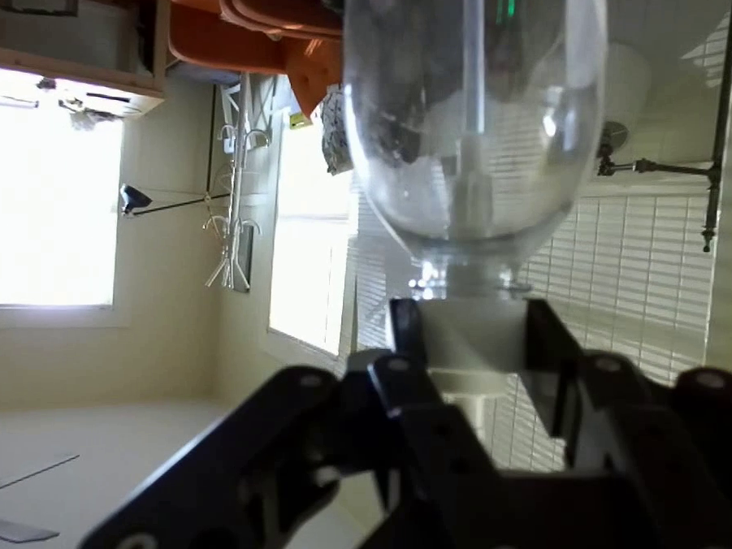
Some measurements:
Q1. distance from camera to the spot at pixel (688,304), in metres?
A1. Approximately 1.445 metres.

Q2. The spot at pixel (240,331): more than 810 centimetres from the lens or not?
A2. No.

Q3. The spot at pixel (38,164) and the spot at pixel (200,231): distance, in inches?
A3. Approximately 43.4 inches.

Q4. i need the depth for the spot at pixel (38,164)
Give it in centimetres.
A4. Approximately 376.6 centimetres.

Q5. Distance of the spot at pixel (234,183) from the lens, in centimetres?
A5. Approximately 386.8 centimetres.

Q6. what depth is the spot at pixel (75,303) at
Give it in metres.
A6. Approximately 3.944 metres.

